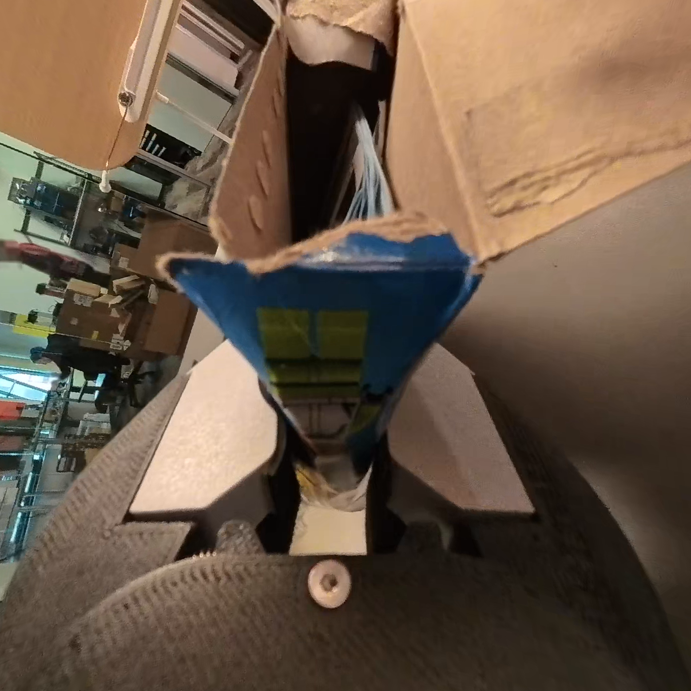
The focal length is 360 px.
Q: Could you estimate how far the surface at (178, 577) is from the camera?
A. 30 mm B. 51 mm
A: B
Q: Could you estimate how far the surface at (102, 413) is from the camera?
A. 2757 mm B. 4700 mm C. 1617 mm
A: B
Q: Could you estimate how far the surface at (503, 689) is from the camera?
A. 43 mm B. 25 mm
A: A
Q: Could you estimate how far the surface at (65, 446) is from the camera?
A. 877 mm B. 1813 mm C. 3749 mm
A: C
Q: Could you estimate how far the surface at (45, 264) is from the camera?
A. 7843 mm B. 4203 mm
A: B
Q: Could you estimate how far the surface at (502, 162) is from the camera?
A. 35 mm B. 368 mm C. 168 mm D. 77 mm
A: C
